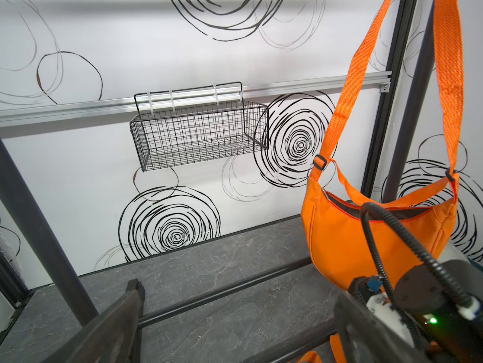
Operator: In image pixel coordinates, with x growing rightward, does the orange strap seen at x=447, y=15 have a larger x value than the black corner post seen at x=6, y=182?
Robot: Yes.
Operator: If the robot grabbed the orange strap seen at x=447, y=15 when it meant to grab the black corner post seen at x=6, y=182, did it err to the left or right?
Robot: Right.
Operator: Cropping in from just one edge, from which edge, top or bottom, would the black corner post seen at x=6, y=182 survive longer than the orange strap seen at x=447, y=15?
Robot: Top.
